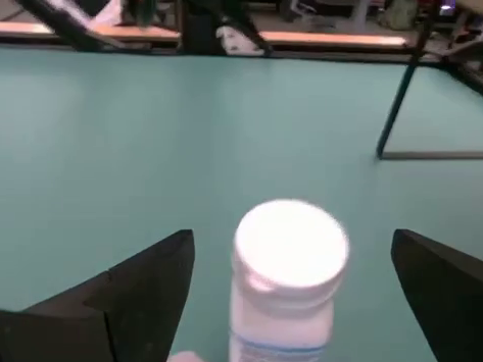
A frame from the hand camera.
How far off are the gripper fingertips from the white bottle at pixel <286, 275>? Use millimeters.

Approximately 12 mm.

